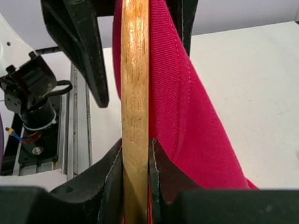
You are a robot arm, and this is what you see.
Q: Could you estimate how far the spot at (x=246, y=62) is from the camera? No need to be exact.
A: Estimated at 655 mm.
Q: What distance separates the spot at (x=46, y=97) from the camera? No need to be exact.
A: About 478 mm.
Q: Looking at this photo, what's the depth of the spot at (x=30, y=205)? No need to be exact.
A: Depth: 35 mm.
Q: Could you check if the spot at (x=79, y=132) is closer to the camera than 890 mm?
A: yes
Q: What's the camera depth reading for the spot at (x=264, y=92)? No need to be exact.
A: 563 mm from the camera.
